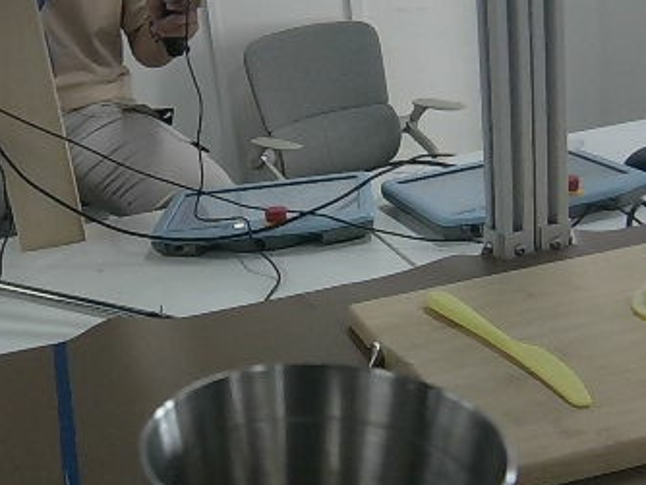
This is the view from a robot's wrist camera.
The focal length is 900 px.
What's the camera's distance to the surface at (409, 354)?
0.594 m

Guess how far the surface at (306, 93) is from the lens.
1.983 m

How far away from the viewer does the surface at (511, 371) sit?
0.575 m

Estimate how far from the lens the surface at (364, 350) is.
0.636 m

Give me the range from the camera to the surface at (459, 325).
0.648 m

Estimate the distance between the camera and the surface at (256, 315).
0.674 m

